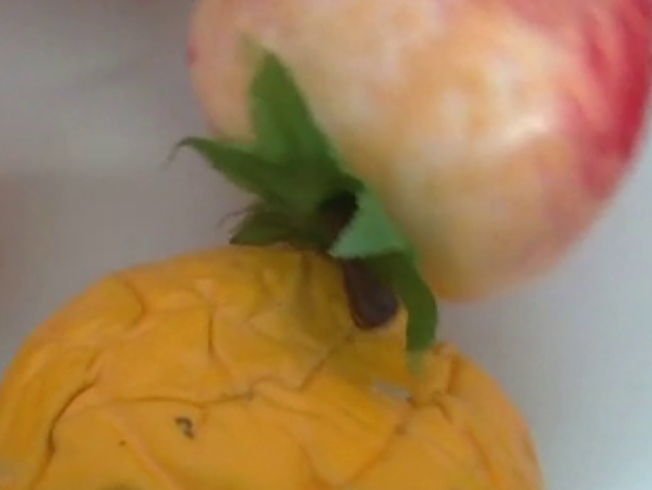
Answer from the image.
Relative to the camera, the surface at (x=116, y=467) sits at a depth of 75 millimetres.
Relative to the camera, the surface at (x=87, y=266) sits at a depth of 137 millimetres.
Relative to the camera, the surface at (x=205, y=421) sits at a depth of 78 millimetres.
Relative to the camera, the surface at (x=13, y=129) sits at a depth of 139 millimetres.
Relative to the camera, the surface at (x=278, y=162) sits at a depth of 93 millimetres.
